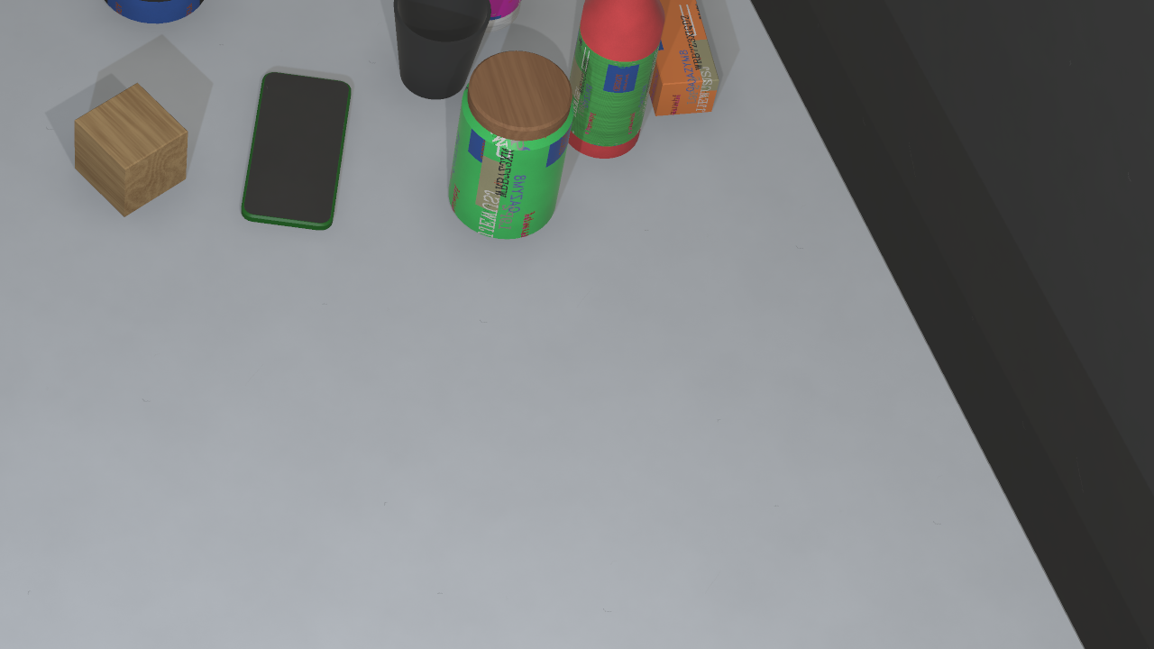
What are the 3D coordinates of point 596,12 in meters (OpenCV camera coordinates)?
(0.014, -0.228, 2.367)

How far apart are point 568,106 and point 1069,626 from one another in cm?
51.3

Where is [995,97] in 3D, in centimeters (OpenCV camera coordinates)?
(34.3, -18.6, 265.9)

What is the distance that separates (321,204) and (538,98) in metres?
0.193

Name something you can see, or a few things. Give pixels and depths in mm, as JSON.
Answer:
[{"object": "cube", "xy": [131, 150], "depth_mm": 2351}, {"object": "phone", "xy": [297, 151], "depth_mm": 2432}]

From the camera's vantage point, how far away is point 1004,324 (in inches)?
107.83

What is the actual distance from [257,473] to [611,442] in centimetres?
25.5

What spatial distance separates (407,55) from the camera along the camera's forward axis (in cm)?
245.2

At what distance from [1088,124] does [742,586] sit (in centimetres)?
50.4

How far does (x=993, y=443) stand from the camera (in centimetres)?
281.3

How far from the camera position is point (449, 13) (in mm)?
2487

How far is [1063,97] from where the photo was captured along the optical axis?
2546 mm

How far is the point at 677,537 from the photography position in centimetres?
228.5

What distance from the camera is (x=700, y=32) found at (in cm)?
251.0

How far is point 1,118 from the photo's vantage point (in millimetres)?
2426

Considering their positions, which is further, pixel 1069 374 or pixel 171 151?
pixel 1069 374

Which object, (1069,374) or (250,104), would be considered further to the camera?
(1069,374)

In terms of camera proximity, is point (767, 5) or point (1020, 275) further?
point (767, 5)
